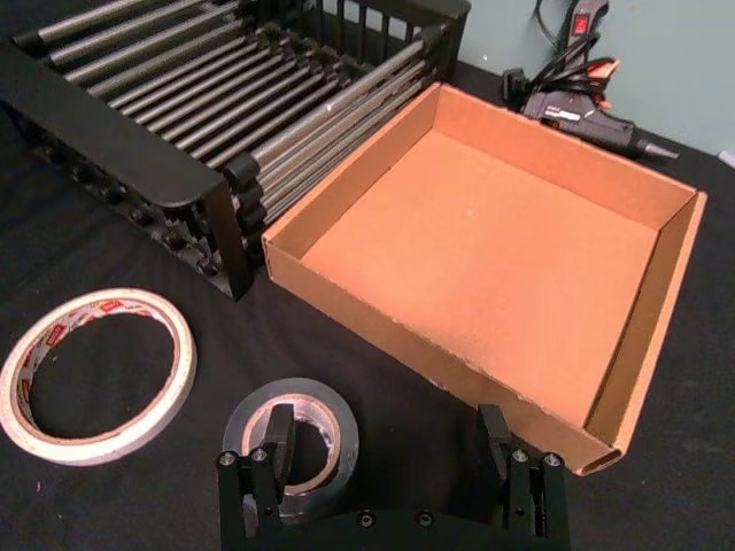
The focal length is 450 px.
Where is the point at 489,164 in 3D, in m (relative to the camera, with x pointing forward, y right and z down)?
(0.355, 0.094, -0.093)

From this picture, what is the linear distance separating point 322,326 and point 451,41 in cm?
23.0

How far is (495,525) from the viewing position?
0.674 feet

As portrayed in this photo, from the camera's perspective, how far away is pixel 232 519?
0.14 m

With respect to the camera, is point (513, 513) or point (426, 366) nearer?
point (513, 513)

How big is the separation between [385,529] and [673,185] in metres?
0.29

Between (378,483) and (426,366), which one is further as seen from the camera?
(426,366)

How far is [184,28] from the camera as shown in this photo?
37.2 cm

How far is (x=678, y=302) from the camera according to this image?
0.29 meters

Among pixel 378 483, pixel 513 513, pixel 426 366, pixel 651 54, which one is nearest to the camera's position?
pixel 513 513

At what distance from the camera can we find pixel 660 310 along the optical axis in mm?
234

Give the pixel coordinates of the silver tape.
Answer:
(301, 417)

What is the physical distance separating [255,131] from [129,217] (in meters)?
0.12

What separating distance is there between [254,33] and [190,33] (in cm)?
7.0

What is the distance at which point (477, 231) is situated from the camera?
12.27 inches

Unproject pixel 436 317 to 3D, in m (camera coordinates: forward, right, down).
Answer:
(0.268, 0.039, 0.021)

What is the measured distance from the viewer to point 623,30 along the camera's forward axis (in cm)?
35.6

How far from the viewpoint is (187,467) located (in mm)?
212
